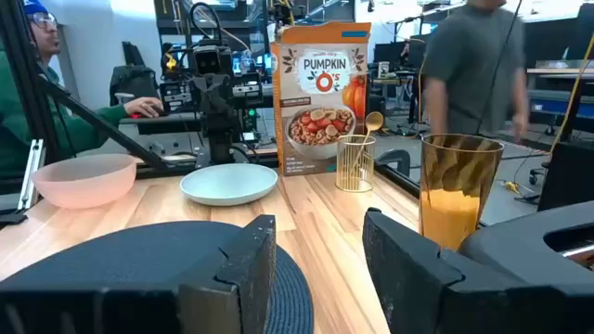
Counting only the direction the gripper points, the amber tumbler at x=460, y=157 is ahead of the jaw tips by 22.3 cm.
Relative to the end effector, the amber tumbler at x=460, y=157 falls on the right.
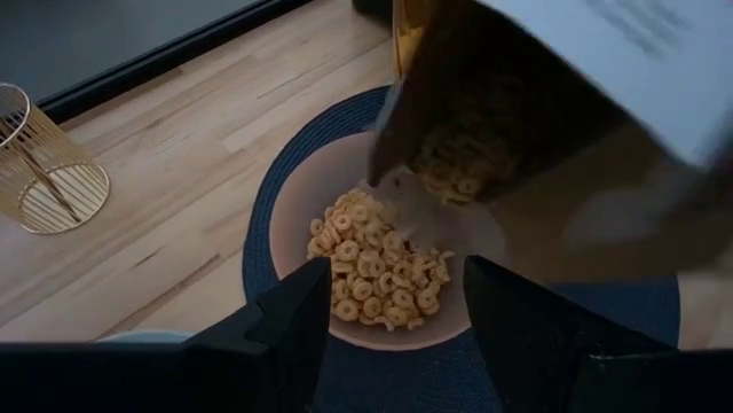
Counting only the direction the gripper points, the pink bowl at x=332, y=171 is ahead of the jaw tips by 20.3 cm.
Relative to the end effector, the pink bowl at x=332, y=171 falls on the left.
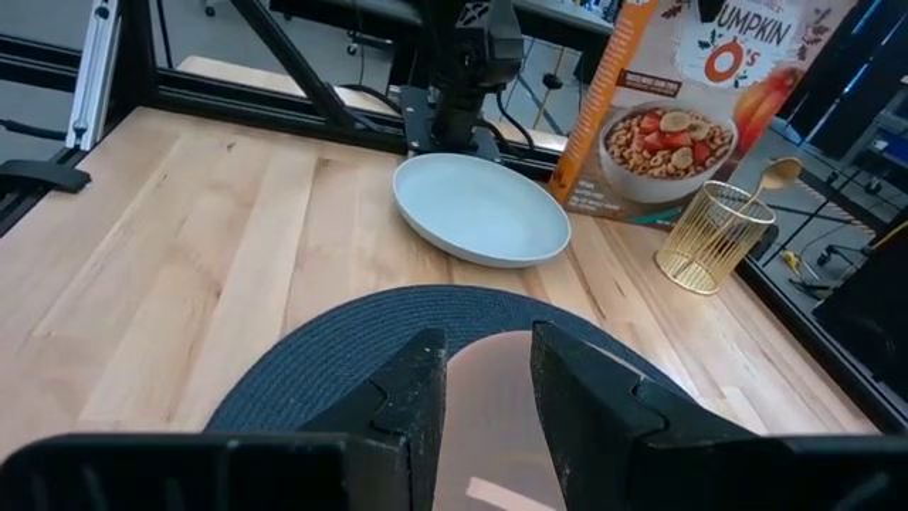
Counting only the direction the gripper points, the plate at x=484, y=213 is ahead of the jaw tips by 40.6 cm.
